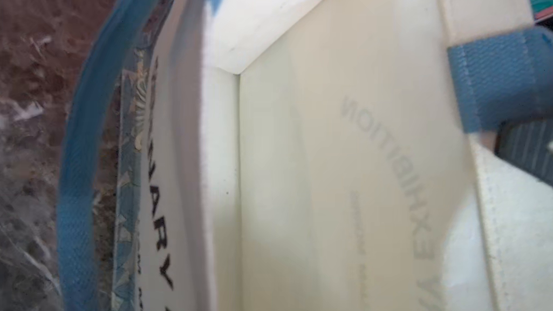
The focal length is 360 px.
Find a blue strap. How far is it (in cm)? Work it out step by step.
Pixel: (504, 68)
Edge pixels: (497, 36), (516, 117)
Span in the image = sqrt((516 - 497)^2 + (117 - 36)^2) = 83 px
Real span: about 3.2 cm
Depth = focal length * real span / span in the image = 360 * 3.2 / 83 = 13.9 cm
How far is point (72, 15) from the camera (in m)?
0.302
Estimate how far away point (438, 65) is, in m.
0.167
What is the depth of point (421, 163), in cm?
17.2
